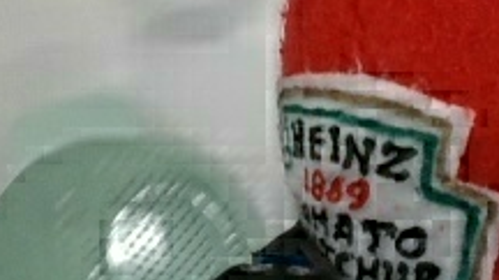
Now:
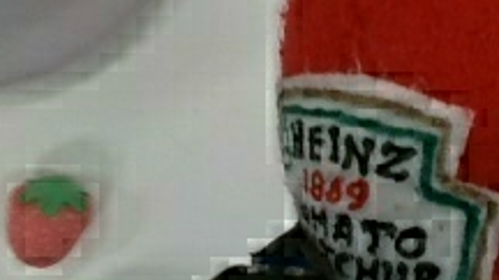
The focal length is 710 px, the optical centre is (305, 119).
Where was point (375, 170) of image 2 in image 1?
moved
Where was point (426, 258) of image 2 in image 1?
moved
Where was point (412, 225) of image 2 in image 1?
moved
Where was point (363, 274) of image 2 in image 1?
moved
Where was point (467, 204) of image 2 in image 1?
moved
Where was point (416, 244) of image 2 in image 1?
moved
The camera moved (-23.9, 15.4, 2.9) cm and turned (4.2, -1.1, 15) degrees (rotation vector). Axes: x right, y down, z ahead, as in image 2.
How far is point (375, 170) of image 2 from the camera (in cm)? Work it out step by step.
Same point in image 1: it moved, so can't triangulate
Depth by eye ≈ 12.4 cm
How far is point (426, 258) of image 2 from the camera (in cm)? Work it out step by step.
Same point in image 1: it moved, so can't triangulate
Depth by eye ≈ 12.9 cm
